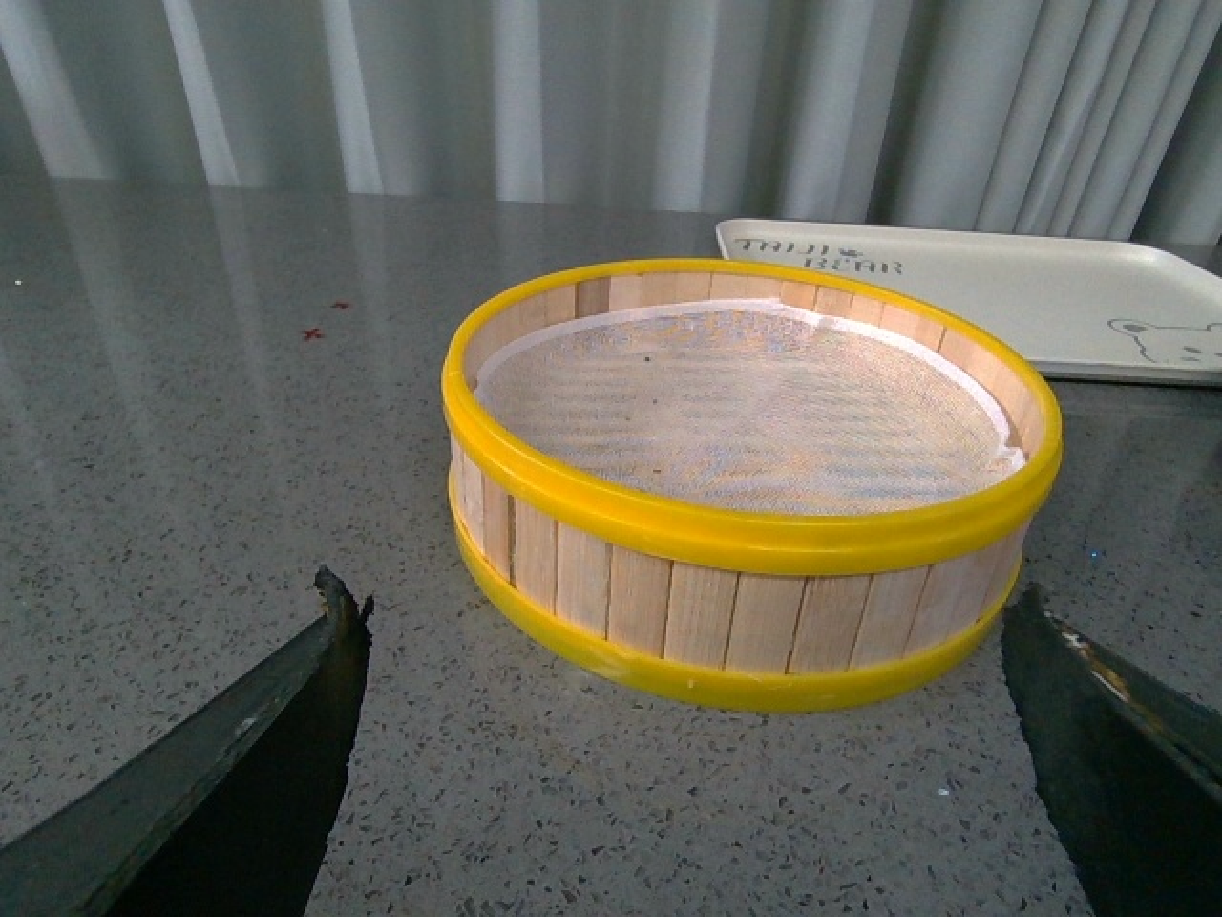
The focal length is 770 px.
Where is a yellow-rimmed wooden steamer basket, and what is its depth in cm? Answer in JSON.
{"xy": [690, 600], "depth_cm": 20.6}
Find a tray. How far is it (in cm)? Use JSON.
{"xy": [1093, 310], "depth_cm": 54.8}
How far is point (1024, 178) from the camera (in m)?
0.692
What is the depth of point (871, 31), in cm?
63.6
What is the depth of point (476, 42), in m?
0.674
